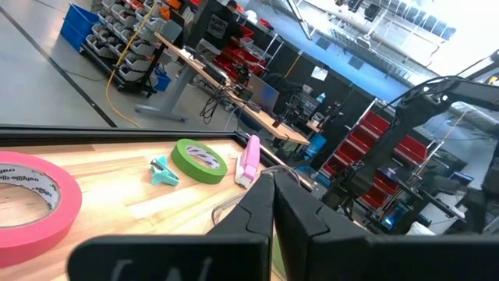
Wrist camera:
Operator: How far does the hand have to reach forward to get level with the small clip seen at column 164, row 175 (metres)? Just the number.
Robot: 0.270
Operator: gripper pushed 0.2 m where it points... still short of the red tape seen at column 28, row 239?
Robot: Nope
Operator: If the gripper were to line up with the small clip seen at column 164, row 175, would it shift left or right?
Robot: left
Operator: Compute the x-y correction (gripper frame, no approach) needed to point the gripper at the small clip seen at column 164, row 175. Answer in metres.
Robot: left by 0.153, down by 0.134
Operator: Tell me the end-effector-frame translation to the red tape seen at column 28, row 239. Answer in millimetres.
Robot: left by 196, down by 91, forward by 71
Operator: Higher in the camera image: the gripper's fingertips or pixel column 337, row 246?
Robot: The gripper's fingertips
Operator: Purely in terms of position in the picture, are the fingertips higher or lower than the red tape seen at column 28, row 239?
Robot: Higher
